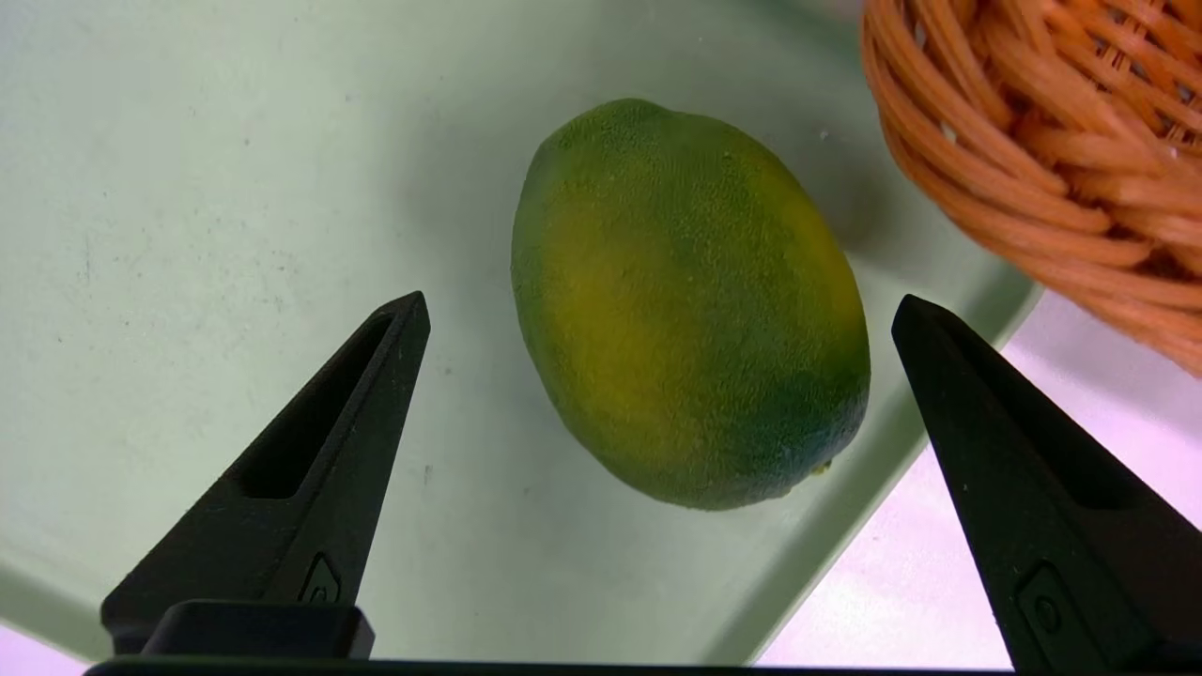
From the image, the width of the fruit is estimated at 6 cm.
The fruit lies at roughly 10 cm from the camera.
